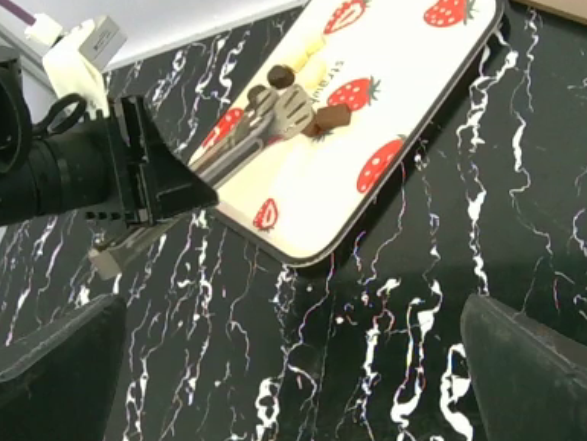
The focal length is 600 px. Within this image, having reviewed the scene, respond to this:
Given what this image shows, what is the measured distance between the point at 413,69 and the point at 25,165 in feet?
1.312

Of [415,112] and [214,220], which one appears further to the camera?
[214,220]

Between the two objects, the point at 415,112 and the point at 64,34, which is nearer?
the point at 64,34

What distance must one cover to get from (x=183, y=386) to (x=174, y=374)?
0.020 meters

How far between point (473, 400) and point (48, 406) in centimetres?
39.3

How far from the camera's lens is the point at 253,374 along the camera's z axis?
55.2 centimetres

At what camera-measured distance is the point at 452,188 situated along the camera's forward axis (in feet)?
1.769

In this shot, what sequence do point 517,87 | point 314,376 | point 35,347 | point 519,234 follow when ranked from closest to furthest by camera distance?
point 35,347
point 519,234
point 314,376
point 517,87

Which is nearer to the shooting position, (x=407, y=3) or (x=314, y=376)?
(x=314, y=376)

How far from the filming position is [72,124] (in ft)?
1.487

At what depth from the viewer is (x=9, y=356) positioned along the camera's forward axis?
0.102m

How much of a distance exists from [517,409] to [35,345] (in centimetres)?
9.0

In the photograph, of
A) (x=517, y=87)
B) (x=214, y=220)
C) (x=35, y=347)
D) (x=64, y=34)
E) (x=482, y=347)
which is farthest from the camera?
(x=214, y=220)

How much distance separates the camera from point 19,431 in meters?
0.092

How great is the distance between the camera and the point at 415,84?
0.616 meters

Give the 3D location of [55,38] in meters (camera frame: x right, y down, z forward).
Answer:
(-0.180, -0.137, 0.454)

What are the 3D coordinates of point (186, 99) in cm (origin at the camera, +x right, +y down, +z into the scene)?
(-14.7, -16.6, 82.8)

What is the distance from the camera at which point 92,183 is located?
0.438m

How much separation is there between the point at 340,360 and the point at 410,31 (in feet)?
1.220

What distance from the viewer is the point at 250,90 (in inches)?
28.71

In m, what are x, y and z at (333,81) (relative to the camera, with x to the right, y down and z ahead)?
(0.046, -0.158, 0.685)

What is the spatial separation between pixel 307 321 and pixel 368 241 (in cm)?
9.3

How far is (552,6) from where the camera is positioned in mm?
571
